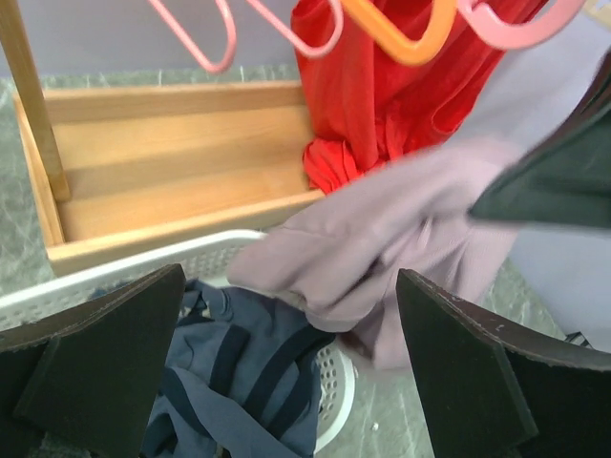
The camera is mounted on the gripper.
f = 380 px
What distance separates the point at x=288, y=93 from the camera in cm? 65.2 centimetres
What distance separates the point at x=477, y=362 from the camera in cm? 7.9 centimetres
What distance separates the point at x=423, y=192 from the camera in cm? 21.3 centimetres
What distance separates the point at x=223, y=138 from the camera in cm? 59.4 centimetres
What distance separates the point at x=263, y=272 from the camera in cm? 26.8 centimetres
What distance separates the point at x=75, y=422 from the camera in cm? 8.1 centimetres
